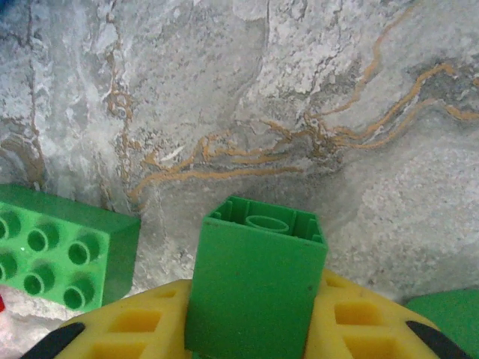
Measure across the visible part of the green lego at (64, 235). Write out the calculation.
Real span ~ 3.5 cm
Opposite edges: (48, 298), (74, 201)
Span in pixels = sqrt((74 - 48)**2 + (298 - 201)**2) = 100 px
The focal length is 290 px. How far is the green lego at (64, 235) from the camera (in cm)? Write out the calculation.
Depth = focal length * real span / span in pixels = 290 * 3.5 / 100 = 10.2 cm
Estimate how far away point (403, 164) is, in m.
0.092
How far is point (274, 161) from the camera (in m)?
0.100
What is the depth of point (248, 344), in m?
0.073
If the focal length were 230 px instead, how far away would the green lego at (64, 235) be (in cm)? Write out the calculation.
Depth = focal length * real span / span in pixels = 230 * 3.5 / 100 = 8.1 cm
